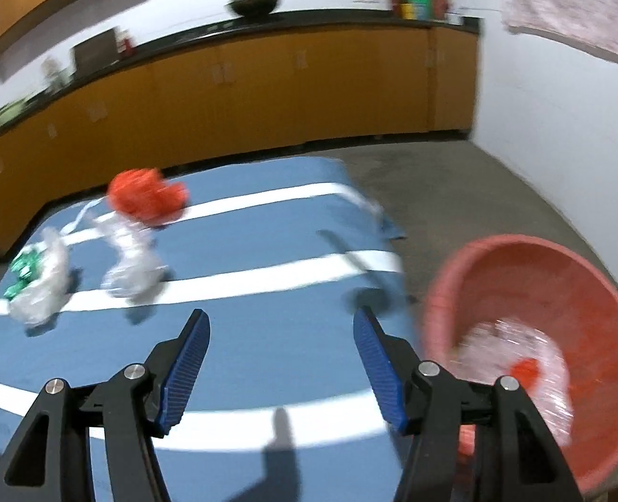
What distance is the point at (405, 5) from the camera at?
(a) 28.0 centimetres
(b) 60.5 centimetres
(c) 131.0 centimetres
c
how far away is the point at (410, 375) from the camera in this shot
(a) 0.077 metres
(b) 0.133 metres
a
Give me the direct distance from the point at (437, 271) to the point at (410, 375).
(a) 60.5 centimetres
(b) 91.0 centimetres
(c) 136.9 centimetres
b
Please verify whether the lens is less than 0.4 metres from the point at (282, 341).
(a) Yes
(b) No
a
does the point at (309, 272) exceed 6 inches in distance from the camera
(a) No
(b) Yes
b
